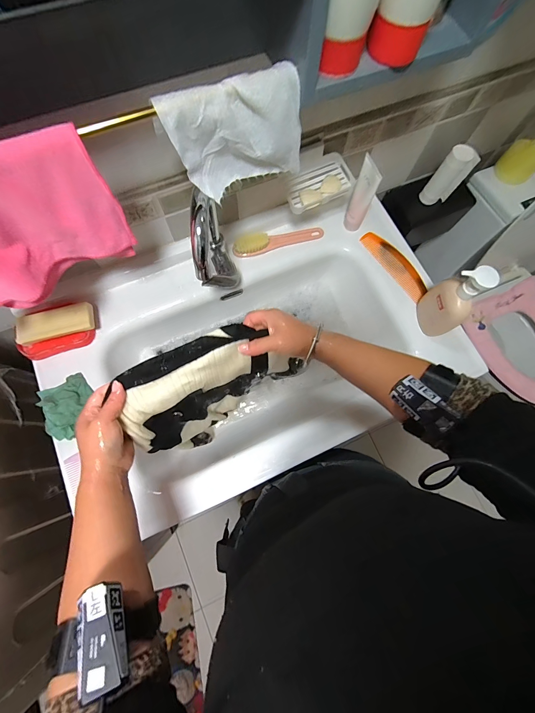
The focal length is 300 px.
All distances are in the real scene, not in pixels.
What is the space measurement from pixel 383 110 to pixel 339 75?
11.13 inches

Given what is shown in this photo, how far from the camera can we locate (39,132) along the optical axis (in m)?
0.280

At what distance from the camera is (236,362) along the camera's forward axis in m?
0.431

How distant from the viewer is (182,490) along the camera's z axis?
1.749 feet

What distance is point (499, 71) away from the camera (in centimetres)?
58.9

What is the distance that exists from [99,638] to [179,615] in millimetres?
1184

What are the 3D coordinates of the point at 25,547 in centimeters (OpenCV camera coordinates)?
(-40.1, 31.7, 49.9)

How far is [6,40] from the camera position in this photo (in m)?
0.384

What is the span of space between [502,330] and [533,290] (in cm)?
16.6

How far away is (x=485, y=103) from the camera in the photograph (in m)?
0.660

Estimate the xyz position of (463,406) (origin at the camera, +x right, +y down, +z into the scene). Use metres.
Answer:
(0.207, 0.053, 0.318)

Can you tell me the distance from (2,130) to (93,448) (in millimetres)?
480

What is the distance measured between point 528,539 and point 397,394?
176 mm

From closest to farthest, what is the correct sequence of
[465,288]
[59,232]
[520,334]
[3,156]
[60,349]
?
[3,156] → [59,232] → [465,288] → [60,349] → [520,334]

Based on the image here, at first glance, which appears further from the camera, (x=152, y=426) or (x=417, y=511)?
(x=152, y=426)

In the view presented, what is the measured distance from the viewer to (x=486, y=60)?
1.787 feet

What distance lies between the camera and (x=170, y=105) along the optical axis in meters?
0.307

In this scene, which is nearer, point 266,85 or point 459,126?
point 266,85

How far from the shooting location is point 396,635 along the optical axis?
30.9 cm

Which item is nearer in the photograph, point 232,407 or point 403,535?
point 403,535

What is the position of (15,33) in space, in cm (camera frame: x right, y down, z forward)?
(-32.1, -41.1, 38.3)

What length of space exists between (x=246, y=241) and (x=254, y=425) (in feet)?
1.308

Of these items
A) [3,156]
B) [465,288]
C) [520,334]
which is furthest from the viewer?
[520,334]
